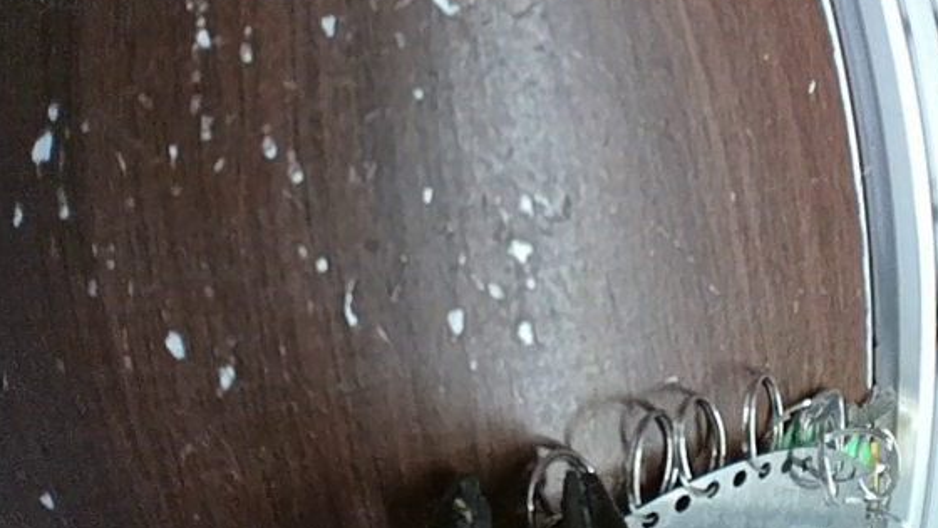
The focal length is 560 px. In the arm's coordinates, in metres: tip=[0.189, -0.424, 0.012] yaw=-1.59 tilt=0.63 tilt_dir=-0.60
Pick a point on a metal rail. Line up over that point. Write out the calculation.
Metal rail: pixel (925, 123)
Going straight down, the gripper lands at: (527, 494)
Gap right in the picture ≈ 0.149 m
Gap up in the picture ≈ 0.084 m
Picture right, in the arm's axes = (cos(yaw), sin(yaw)) = (cos(-1.59), sin(-1.59)) = (-0.019, -1.000)
Picture up, in the arm's axes = (-sin(yaw), cos(yaw)) = (1.000, -0.019)
Move = gap right · picture right + gap up · picture up = 0.149 · (-0.019, -1.000) + 0.084 · (1.000, -0.019) = (0.081, -0.151) m
Goal = tip + move = (0.189, -0.424) + (0.081, -0.151) = (0.270, -0.575) m
Length of the move = √(0.081² + (-0.151)²) = 0.171 m
Already lined up (within 0.02 m)? 0.171 ≥ 0.02, so no
